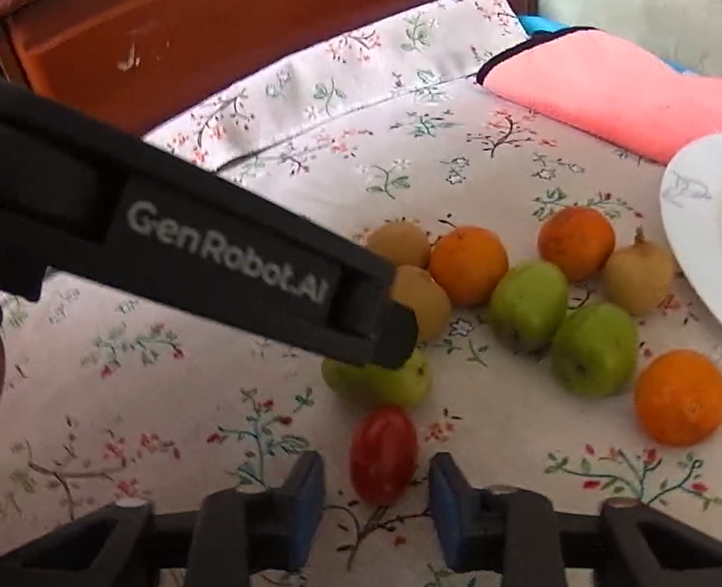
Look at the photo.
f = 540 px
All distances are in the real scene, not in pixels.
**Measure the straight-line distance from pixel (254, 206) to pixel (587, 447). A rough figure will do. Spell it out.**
one hundred forty millimetres

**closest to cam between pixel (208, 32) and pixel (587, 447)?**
pixel (587, 447)

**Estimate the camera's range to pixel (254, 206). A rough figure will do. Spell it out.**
seventy-five millimetres

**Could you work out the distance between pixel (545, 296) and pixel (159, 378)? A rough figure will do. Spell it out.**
one hundred fifty-six millimetres

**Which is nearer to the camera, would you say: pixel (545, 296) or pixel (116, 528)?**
pixel (116, 528)

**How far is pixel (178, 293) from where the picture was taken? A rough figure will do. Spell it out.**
seventy-three millimetres

